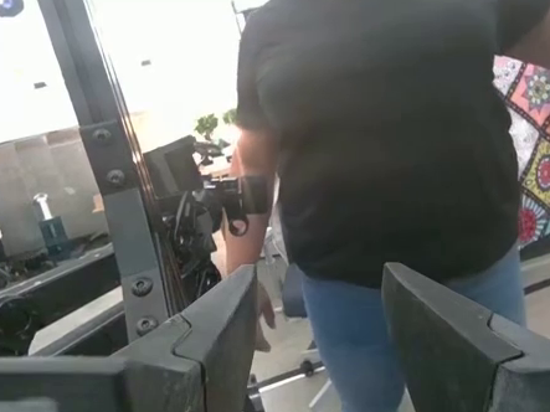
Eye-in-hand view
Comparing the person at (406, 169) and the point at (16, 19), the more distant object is the point at (16, 19).
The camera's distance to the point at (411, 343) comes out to 0.087 metres.
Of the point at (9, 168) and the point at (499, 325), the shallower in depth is the point at (499, 325).
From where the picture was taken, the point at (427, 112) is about 0.589 metres away.
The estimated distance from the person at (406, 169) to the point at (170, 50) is 3.345 metres.
